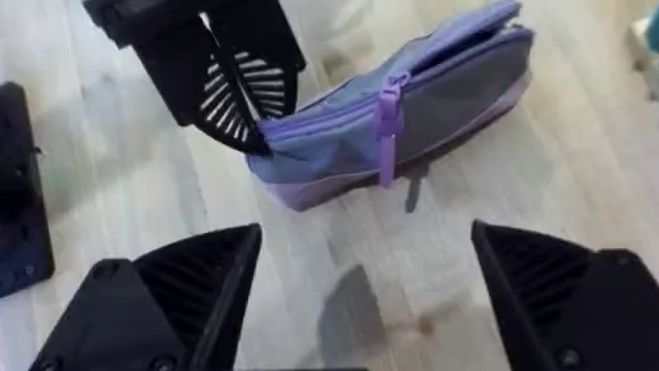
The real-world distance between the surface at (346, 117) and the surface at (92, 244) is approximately 279 mm.
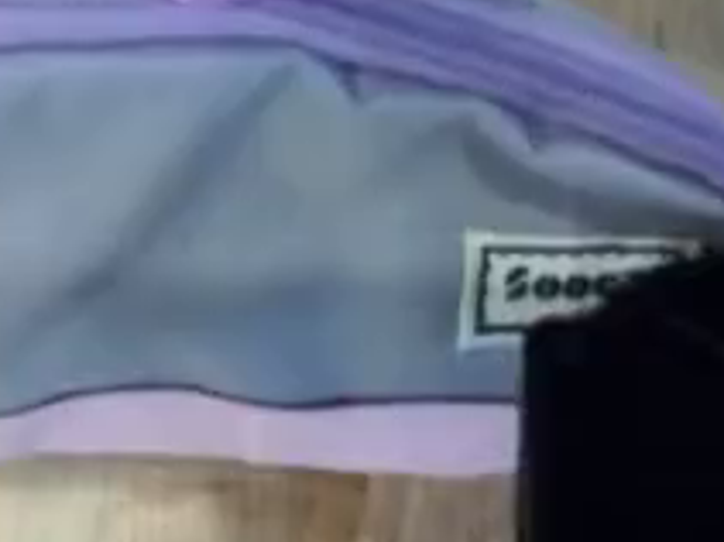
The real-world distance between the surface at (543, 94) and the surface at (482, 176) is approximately 14 mm.
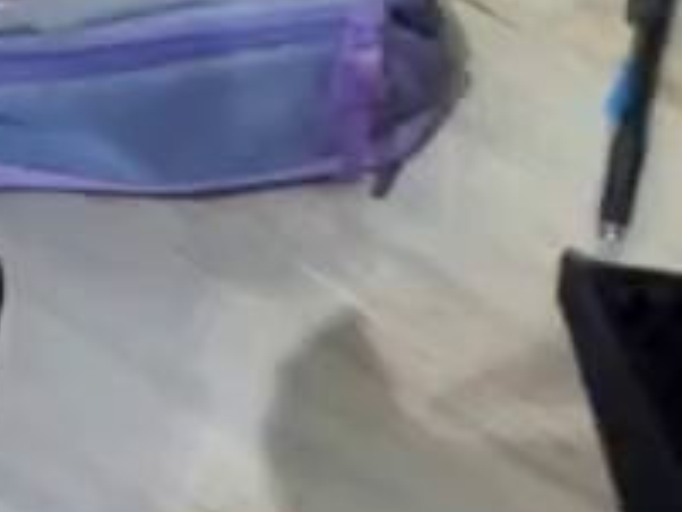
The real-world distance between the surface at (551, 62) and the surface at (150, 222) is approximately 159 mm.
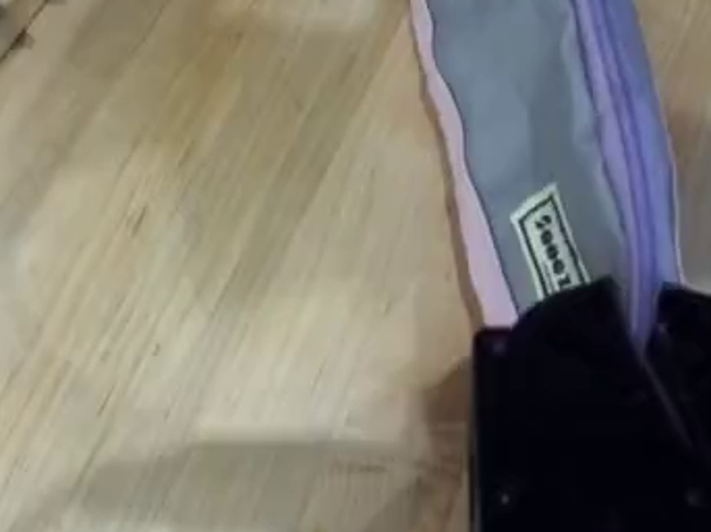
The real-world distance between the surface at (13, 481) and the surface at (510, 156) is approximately 194 mm.
